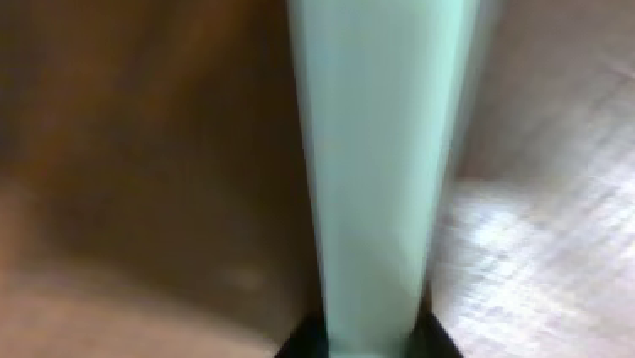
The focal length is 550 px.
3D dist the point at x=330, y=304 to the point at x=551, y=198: 4.1cm
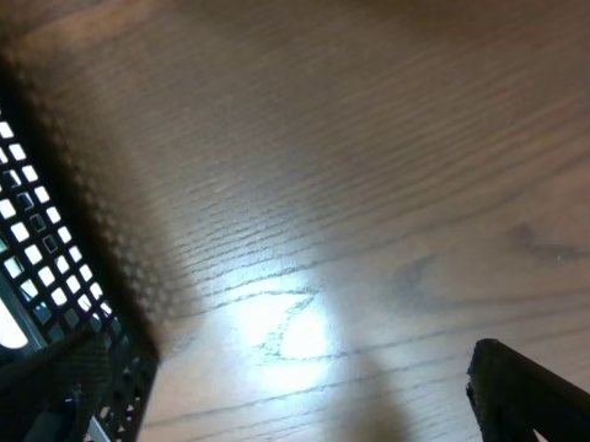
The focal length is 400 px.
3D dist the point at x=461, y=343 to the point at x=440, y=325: 2.0cm
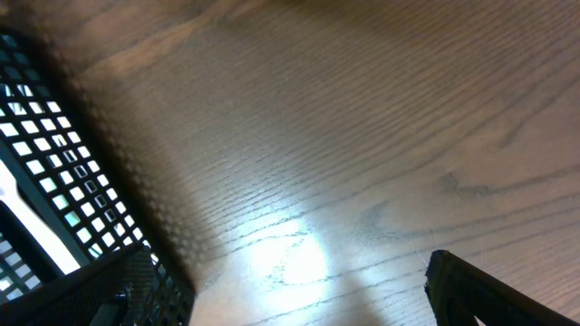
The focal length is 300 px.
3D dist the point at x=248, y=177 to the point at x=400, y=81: 14.0cm
